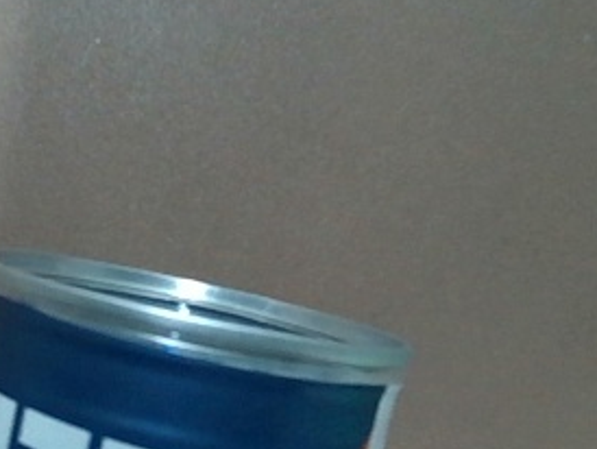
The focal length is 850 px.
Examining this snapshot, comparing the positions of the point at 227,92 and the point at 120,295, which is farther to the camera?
the point at 227,92

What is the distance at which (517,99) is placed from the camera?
198 mm

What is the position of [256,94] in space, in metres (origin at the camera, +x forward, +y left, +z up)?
(0.187, 0.010, 0.028)

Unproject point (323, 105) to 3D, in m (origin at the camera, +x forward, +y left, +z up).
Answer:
(0.189, -0.005, 0.025)

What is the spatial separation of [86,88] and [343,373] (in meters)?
0.093

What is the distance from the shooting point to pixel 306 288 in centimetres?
18.9

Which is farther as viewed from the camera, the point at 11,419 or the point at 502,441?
the point at 502,441

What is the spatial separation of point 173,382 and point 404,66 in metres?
0.106

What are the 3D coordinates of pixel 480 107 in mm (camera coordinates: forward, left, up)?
(196, -39, 25)

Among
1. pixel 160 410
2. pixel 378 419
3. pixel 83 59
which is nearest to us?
pixel 160 410

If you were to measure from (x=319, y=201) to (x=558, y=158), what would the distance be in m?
0.054

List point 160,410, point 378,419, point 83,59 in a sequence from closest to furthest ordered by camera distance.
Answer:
point 160,410, point 378,419, point 83,59

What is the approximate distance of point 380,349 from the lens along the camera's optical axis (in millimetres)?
186

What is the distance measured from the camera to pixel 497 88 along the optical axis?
19.7cm

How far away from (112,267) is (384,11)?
0.080 meters

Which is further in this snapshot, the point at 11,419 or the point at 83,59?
the point at 83,59

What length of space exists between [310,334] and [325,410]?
0.215 ft

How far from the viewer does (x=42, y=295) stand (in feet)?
0.379

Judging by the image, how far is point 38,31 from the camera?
0.177m

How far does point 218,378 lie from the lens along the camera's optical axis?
112mm

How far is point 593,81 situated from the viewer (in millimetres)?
201

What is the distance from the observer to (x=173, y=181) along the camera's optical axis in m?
0.183

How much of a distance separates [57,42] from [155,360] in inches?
3.70
